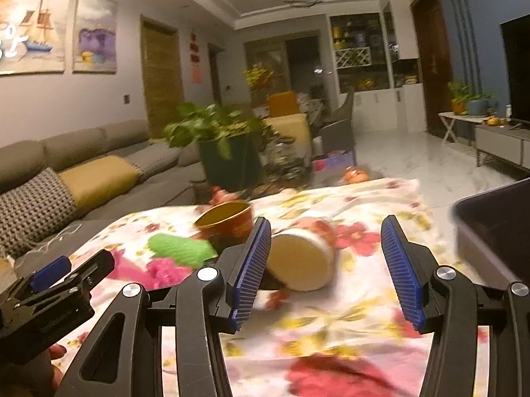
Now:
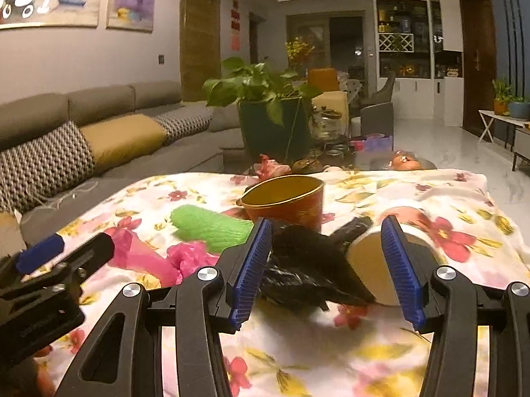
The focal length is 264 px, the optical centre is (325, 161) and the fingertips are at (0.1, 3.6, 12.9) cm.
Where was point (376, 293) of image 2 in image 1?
[289, 281]
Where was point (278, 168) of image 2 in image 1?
[226, 197]
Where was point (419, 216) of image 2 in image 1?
[317, 223]
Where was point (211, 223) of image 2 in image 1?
[178, 245]
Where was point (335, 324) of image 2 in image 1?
[266, 308]
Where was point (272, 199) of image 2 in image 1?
[214, 221]
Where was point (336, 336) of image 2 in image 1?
[265, 315]
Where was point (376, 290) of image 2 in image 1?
[288, 280]
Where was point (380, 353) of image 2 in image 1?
[293, 324]
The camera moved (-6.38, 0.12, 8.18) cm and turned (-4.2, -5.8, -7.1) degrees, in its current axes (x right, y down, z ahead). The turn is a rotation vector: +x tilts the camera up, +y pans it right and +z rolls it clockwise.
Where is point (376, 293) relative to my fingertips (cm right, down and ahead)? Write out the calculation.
Match in image 1: (289, 281)
Lens distortion: too large to triangulate
Estimated depth ≈ 18.1 cm
Right of the camera ≈ 3.9 cm
Down from the camera ≈ 10.1 cm
From the fingertips = (right, down, depth) − fingertips = (3.9, 10.1, 18.1) − (0.1, 3.6, 12.9) = (3.8, 6.5, 5.2) cm
Would the fingertips close on that exact spot? no
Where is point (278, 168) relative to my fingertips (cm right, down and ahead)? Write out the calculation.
Match in image 1: (226, 197)
Lens distortion: too large to triangulate
Estimated depth ≈ 36.1 cm
Right of the camera ≈ -6.5 cm
Down from the camera ≈ 1.1 cm
From the fingertips = (right, down, depth) − fingertips = (-6.5, 1.1, 36.1) − (0.1, 3.6, 12.9) = (-6.6, -2.5, 23.2) cm
Would the fingertips close on that exact spot? no
